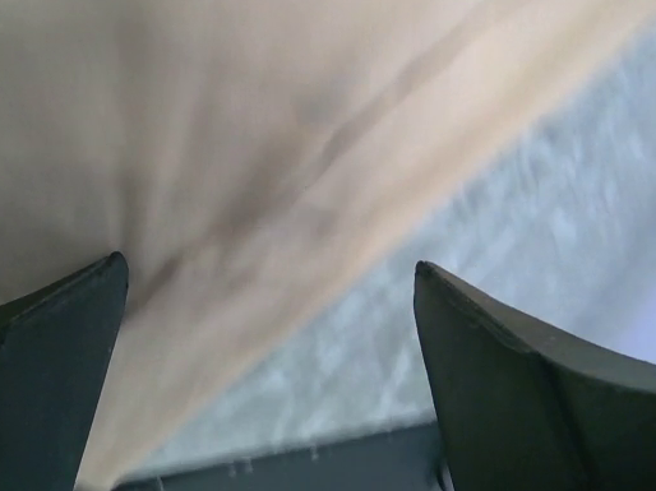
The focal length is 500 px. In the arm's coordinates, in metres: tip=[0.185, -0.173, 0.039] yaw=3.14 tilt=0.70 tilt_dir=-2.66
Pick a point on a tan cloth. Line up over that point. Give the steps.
Tan cloth: at (201, 66)
Where the gripper would land: (216, 220)
Gap right in the picture ≈ -0.001 m
Gap up in the picture ≈ 0.053 m
Picture right, in the arm's axes = (cos(yaw), sin(yaw)) = (cos(3.14), sin(3.14)) = (-1.000, 0.002)
Picture up, in the arm's axes = (-sin(yaw), cos(yaw)) = (-0.002, -1.000)
Move = gap right × picture right + gap up × picture up = -0.001 × (-1.000, 0.002) + 0.053 × (-0.002, -1.000) = (0.001, -0.053) m
Target = tip + move = (0.185, -0.173) + (0.001, -0.053) = (0.186, -0.226) m
Length of the move = √(0.001² + (-0.053)²) = 0.053 m
Lined up before the move (within 0.02 m)? 0.053 ≥ 0.02, so no
